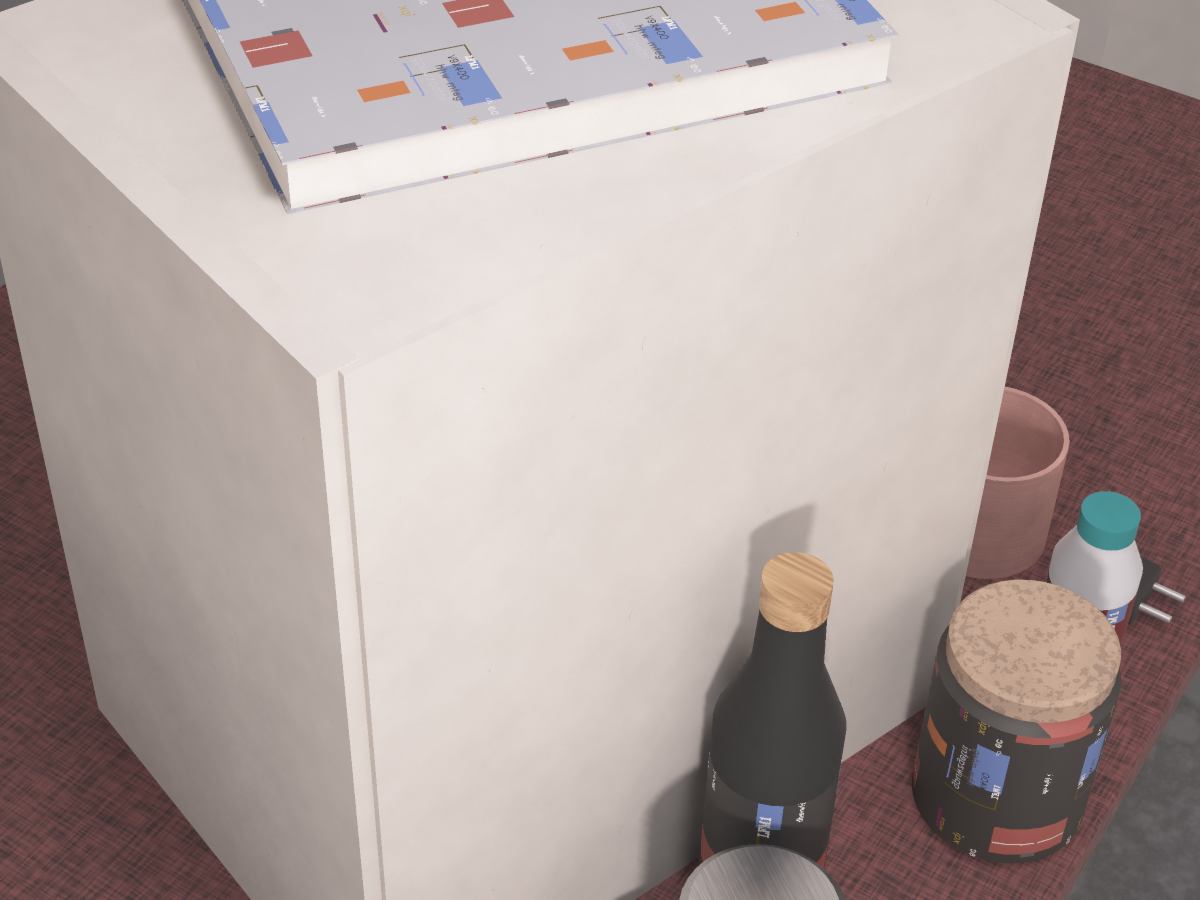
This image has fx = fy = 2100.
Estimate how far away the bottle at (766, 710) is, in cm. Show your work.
Real size ≈ 5.8 cm
Endpoints: (715, 705), (845, 718)
Size in the image = √((845 - 715)² + (718 - 705)²) = 131 px
Depth = focal length · real size / size in the image = 2100 · 5.8 / 131 = 93.0 cm
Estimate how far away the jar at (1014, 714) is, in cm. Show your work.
Real size ≈ 14.3 cm
Endpoints: (974, 855), (1053, 584)
Size in the image = √((1053 - 974)² + (855 - 584)²) = 282 px
Depth = focal length · real size / size in the image = 2100 · 14.3 / 282 = 106.5 cm
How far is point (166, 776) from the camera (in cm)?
105.9
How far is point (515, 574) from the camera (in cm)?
80.9
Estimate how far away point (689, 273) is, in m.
0.772
